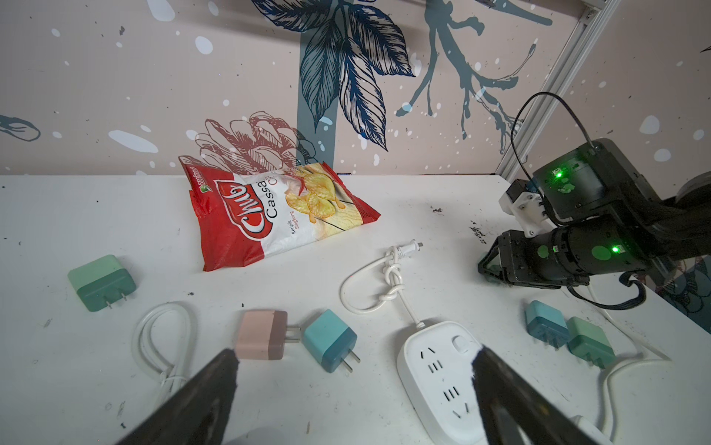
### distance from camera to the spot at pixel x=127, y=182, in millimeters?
Roughly 422 mm from the viewpoint.

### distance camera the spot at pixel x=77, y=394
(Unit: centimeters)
Depth: 21.3 cm.

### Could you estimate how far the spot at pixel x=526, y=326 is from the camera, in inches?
About 14.1 in.

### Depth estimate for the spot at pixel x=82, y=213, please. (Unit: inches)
Around 14.0 in.

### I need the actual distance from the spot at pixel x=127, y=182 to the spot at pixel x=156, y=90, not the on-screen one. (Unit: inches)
It's about 6.0 in.

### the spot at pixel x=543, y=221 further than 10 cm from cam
Yes

